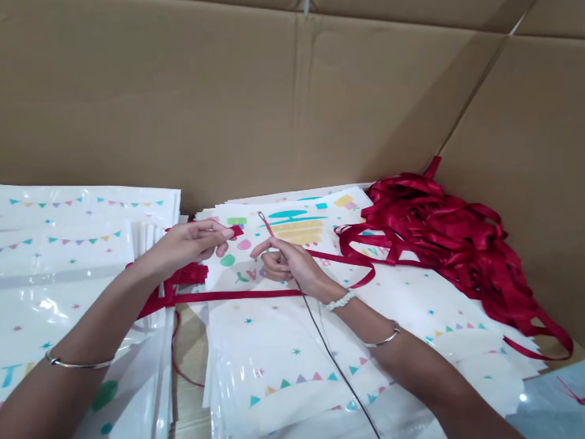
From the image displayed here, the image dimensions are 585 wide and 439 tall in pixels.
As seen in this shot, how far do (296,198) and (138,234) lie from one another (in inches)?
14.15

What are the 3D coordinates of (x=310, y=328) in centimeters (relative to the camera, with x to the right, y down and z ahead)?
(2.5, 20.5, 32.6)

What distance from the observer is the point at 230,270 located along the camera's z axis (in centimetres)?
45.1

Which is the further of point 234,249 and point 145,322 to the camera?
point 234,249

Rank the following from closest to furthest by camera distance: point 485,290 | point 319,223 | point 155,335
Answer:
point 155,335 → point 485,290 → point 319,223

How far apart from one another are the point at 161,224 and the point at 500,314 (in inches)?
24.55

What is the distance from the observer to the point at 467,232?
1.640ft

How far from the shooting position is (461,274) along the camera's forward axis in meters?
0.46

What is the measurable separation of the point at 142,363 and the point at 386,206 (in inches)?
22.38

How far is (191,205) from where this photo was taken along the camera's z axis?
59.7 centimetres

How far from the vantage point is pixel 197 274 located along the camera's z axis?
0.43 metres

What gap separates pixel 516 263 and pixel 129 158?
802 millimetres

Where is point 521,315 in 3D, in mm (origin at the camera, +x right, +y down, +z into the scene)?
(378, 209, 363)

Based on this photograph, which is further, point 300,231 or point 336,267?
point 300,231

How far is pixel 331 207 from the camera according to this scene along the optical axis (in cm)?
62.4

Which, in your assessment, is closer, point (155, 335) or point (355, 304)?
point (355, 304)

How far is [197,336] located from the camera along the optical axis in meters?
0.37

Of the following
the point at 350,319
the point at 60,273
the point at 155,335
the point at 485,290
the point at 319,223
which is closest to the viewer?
the point at 350,319

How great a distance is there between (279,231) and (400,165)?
1.256 ft

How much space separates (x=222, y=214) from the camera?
587 millimetres

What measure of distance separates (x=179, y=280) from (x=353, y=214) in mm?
411

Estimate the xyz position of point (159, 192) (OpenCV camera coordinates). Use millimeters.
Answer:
(-243, -63, 485)

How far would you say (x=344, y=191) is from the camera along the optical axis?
65.0cm
